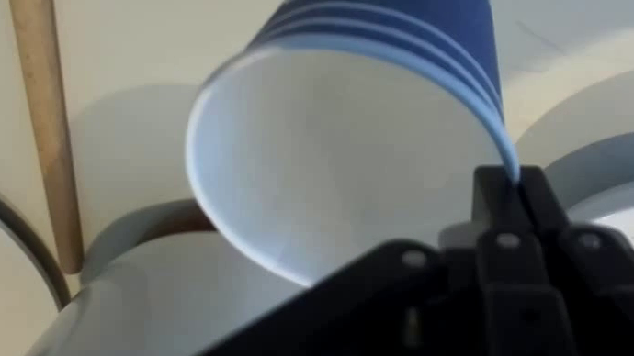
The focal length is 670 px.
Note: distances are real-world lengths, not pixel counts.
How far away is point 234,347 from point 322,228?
9.7 centimetres

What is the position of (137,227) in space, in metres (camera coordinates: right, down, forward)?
(-0.105, 0.029, 0.415)

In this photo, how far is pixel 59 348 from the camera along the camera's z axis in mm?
311

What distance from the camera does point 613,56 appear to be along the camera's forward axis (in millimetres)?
279

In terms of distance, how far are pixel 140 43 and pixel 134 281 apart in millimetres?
116

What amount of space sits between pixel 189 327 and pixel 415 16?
0.19 meters

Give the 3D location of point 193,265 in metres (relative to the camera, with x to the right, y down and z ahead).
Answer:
(-0.059, 0.042, 0.336)

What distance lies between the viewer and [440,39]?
15.8cm

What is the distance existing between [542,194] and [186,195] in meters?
0.27

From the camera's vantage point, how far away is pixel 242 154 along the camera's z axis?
0.614ft

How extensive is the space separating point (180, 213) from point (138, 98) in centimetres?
7.3

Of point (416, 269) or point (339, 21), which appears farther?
point (339, 21)

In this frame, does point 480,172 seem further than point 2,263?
No

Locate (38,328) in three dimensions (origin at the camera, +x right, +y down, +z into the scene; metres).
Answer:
(-0.181, 0.098, 0.470)

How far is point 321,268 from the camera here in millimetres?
195

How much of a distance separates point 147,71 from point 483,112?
23.8 cm

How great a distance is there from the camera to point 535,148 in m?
0.31

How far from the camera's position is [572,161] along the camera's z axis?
312 mm

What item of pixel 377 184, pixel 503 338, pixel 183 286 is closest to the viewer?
pixel 503 338

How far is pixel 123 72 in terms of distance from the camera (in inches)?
14.00

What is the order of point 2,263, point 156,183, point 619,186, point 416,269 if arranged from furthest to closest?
point 2,263 > point 156,183 > point 619,186 > point 416,269

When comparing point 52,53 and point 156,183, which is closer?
point 52,53

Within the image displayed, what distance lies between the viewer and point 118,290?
0.33 metres
